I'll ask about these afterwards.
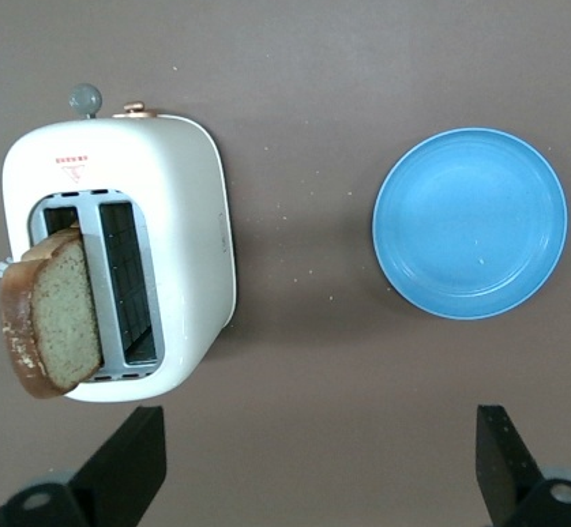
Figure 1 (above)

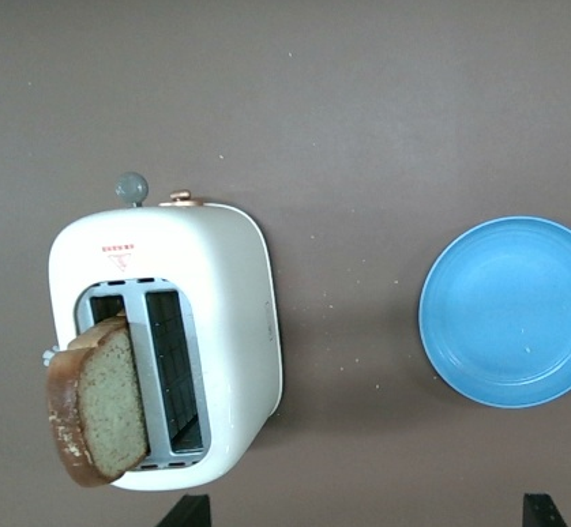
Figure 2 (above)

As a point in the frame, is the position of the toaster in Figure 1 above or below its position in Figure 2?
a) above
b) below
a
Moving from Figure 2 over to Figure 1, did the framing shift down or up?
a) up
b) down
b
